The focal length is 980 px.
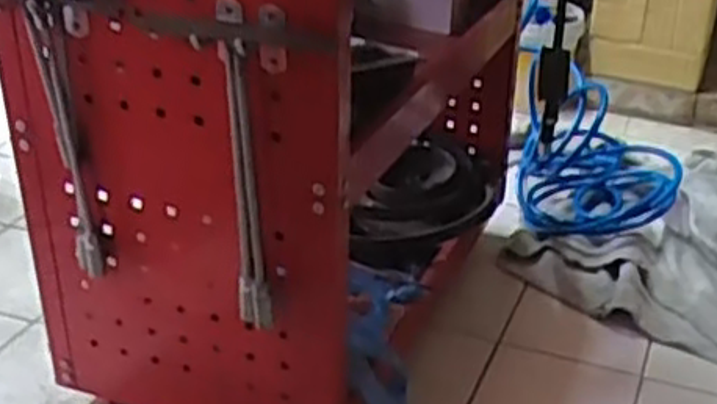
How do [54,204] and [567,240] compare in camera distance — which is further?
[567,240]

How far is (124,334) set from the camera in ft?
3.679

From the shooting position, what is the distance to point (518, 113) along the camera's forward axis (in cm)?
202.6

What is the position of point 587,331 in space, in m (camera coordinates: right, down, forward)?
(0.338, 0.190, 1.417)

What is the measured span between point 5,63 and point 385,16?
589mm

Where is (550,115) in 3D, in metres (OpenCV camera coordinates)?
(0.286, -0.130, 1.447)

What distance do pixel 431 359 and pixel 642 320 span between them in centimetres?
31.8

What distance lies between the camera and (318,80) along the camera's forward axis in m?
0.876

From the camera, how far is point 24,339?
4.570ft

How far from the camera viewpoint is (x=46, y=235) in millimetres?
1123

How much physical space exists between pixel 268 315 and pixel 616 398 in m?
0.552

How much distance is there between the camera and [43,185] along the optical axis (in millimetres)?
1073

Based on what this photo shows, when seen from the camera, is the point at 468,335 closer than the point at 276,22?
No

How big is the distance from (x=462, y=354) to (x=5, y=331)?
0.643 meters

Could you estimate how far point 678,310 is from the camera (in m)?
1.431

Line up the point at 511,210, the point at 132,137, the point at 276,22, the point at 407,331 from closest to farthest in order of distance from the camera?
the point at 276,22 < the point at 132,137 < the point at 407,331 < the point at 511,210

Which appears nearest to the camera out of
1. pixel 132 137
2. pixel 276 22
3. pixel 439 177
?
pixel 276 22

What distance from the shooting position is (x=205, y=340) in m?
1.068

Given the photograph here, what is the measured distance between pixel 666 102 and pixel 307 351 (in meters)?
1.500

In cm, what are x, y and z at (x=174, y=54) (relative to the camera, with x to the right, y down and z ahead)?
(-16.2, -13.1, 89.8)

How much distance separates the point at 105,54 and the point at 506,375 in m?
0.688

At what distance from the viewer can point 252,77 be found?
882mm

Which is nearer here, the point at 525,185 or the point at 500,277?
the point at 500,277
